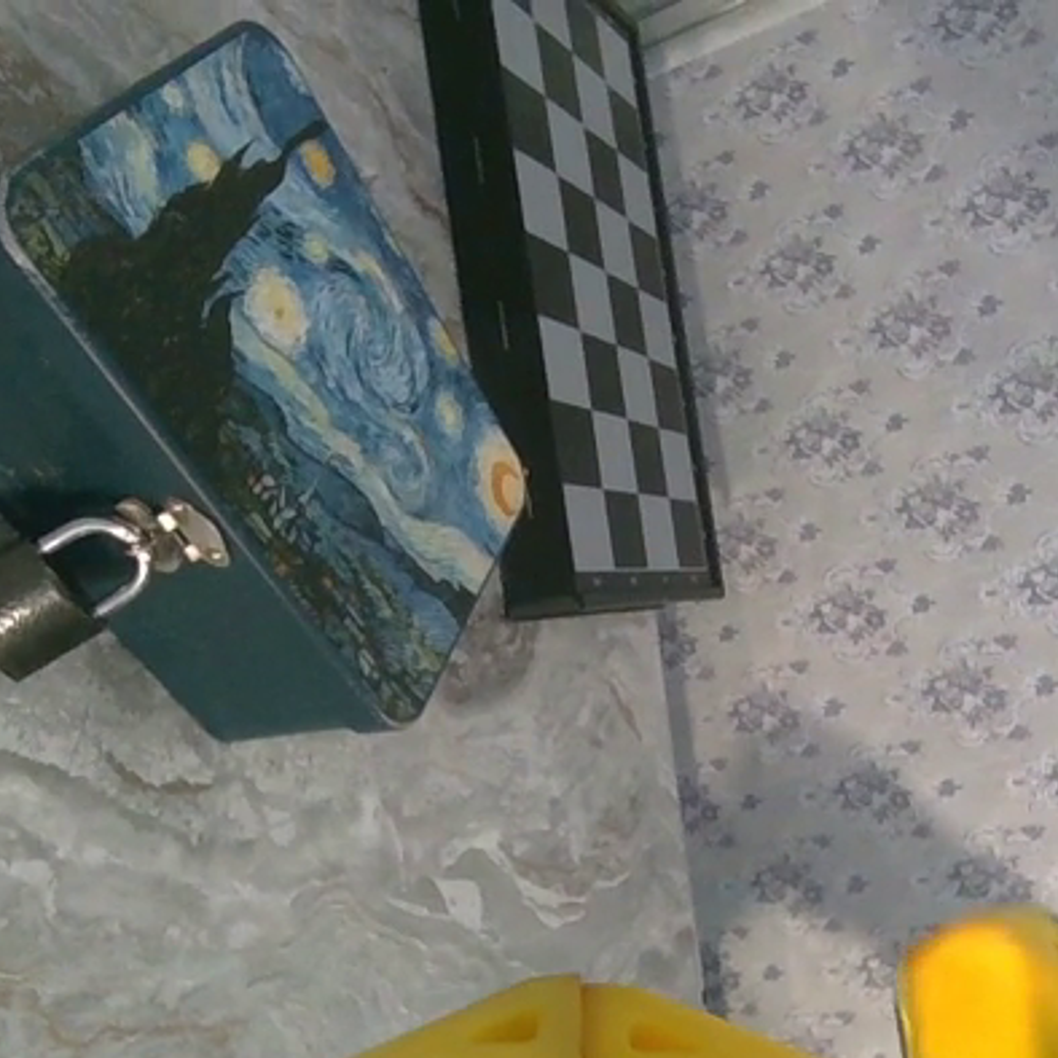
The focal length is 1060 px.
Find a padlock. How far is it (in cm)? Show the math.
Location: (20, 616)
Endpoints: (29, 544), (84, 642)
Size in the image = sqrt((84 - 29)^2 + (642 - 544)^2) = 112 px
True size ≈ 2.9 cm
Depth = focal length * true size / size in the image = 1060 * 2.9 / 112 = 27.4 cm
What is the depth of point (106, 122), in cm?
24.5
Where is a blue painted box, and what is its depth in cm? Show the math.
Location: (173, 307)
Endpoints: (37, 153), (401, 720)
Size in the image = sqrt((401 - 37)^2 + (720 - 153)^2) = 674 px
True size ≈ 16.7 cm
Depth = focal length * true size / size in the image = 1060 * 16.7 / 674 = 26.3 cm
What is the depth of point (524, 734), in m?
0.506
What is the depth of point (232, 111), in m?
0.282
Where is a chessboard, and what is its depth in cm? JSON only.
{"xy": [581, 355], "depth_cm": 51.9}
